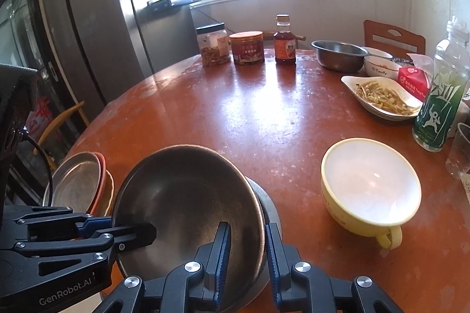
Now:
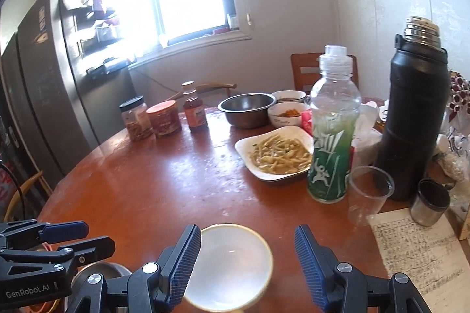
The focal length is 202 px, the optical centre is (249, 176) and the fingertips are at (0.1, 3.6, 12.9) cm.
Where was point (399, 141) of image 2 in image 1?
out of view
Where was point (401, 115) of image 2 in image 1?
out of view
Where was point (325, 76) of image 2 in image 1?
[450, 36]
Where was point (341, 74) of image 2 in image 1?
[461, 40]
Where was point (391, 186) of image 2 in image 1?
out of view
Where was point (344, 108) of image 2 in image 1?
[462, 68]
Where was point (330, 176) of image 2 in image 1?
[440, 124]
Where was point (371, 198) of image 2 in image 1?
[467, 155]
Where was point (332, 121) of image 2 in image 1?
[453, 73]
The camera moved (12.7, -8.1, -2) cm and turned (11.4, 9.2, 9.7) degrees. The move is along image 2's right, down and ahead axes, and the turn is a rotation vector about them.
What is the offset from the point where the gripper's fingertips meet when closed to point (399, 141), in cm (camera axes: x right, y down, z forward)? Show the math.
Match in image 1: out of view, so can't triangulate
Depth by eye: about 23.5 cm
Right of the camera: about 22.1 cm
Down from the camera: about -5.1 cm
Offset = (right, down, depth) - fingertips = (22.1, -5.1, 23.5) - (0.1, 3.6, 12.9) = (22.0, -8.7, 10.6) cm
If I closed now, would that point be between the fingertips? no
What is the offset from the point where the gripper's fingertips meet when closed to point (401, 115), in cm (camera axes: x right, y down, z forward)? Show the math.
Match in image 1: out of view, so can't triangulate
Depth by eye: about 21.9 cm
Right of the camera: about 21.7 cm
Down from the camera: about -8.7 cm
Offset = (right, down, depth) - fingertips = (21.7, -8.7, 21.9) - (0.1, 3.6, 12.9) = (21.6, -12.3, 9.0) cm
If I closed now, would that point be between the fingertips? no
